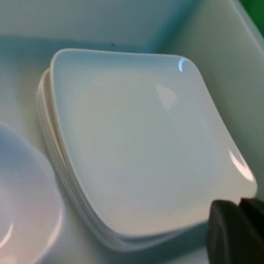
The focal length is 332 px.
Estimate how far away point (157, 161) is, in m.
0.377
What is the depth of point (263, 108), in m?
0.423
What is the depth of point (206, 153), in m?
0.414
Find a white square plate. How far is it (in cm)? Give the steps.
Position in the image: (142, 147)
Edge pixels: (90, 50), (185, 230)
Size in pixels = sqrt((185 - 90)^2 + (230 - 50)^2) = 204 px
Actual size: about 22.4 cm
Depth = focal length * actual size / size in pixels = 332 * 22.4 / 204 = 36.5 cm
